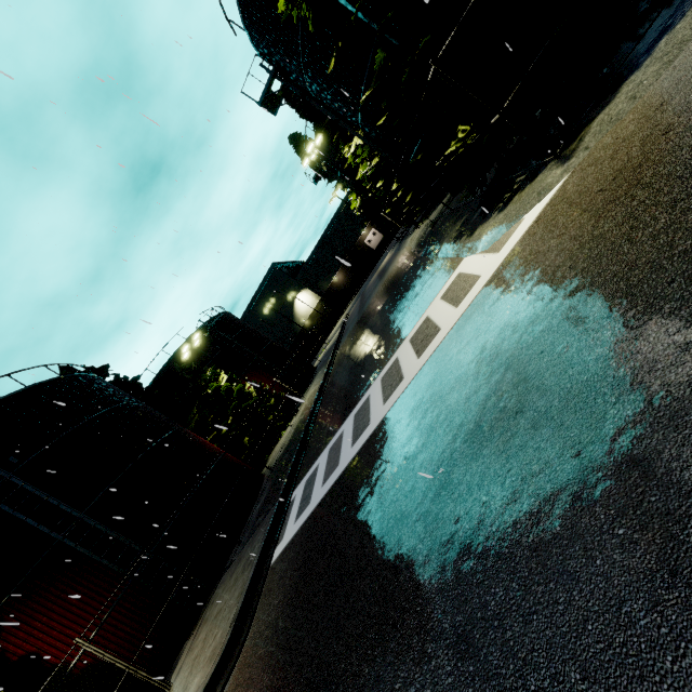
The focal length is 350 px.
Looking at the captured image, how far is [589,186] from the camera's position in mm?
5301

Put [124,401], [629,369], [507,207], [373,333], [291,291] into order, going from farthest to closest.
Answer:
[291,291] → [124,401] → [373,333] → [507,207] → [629,369]

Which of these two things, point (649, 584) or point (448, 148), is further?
point (448, 148)

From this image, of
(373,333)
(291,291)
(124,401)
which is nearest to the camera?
(373,333)

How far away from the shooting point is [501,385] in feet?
14.1

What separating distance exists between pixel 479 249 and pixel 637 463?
7.20 metres

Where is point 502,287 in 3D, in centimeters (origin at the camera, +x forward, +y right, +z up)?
(606, 274, 103)

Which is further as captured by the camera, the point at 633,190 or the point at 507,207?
the point at 507,207

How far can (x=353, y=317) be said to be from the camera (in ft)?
121

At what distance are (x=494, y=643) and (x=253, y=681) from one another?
5.44 m

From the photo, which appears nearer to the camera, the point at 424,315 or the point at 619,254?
the point at 619,254

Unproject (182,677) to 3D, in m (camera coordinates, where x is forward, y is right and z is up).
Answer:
(9.34, -4.42, -8.95)

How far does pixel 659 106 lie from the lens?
4832 millimetres

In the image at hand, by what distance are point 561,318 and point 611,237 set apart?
114cm

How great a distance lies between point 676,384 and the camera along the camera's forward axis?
2393mm

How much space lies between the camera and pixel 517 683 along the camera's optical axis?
219cm

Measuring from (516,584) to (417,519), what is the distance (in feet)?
5.65

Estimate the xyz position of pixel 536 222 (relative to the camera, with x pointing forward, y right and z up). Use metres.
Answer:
(6.37, 3.51, 2.28)

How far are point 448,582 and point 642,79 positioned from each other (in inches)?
313

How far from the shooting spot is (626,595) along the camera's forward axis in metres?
1.96

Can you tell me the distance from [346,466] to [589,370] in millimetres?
5996

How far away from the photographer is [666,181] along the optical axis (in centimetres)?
375

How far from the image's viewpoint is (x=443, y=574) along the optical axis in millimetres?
3311
